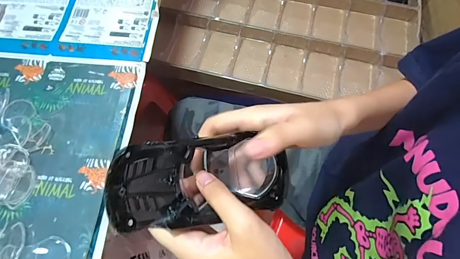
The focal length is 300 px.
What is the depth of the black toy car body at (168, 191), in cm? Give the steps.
Endpoints: (104, 191), (287, 173)
True span ≈ 14.0 cm
Span in the image = √((287 - 104)² + (191 - 173)²) = 184 px
Depth = focal length · true span / span in the image = 300 · 14.0 / 184 = 22.8 cm
